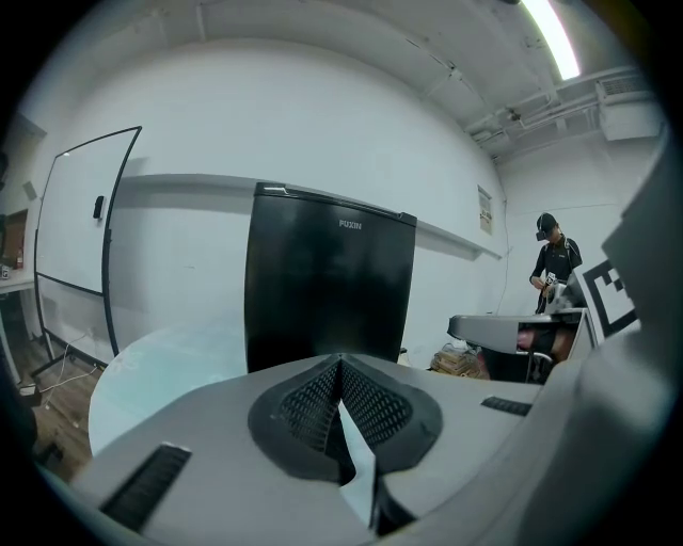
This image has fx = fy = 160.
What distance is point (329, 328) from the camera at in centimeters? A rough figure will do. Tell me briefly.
The z-distance from the camera to point (329, 328) is 33 centimeters.
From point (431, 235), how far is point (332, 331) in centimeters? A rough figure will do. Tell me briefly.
Between point (431, 235) and point (332, 331), the distance is 130 centimeters.
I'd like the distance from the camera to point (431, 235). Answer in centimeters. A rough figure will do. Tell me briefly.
Point (431, 235) has a depth from the camera of 126 centimeters.
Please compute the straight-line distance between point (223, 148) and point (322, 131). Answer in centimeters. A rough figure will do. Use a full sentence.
The direct distance between point (223, 148) and point (322, 131) works out to 56 centimeters.
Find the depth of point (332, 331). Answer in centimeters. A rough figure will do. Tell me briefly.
The camera sees point (332, 331) at a depth of 34 centimeters.
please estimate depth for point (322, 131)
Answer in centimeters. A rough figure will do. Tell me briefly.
The picture puts point (322, 131) at a depth of 76 centimeters.
